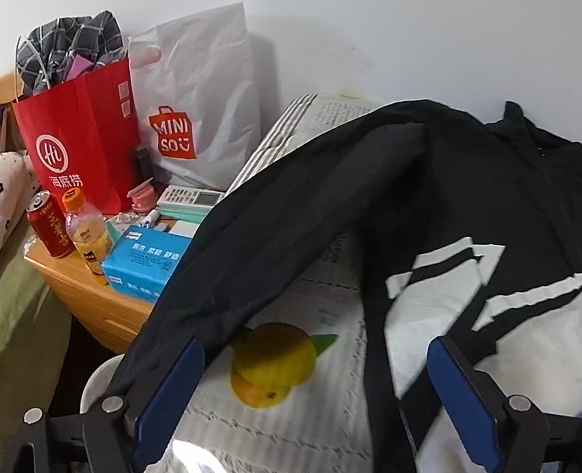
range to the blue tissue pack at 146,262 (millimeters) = 377
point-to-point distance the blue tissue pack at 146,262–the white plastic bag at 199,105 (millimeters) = 250
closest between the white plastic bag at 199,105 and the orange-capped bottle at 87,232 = orange-capped bottle
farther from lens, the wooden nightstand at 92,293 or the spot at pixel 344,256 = wooden nightstand at 92,293
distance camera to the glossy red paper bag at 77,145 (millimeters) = 414
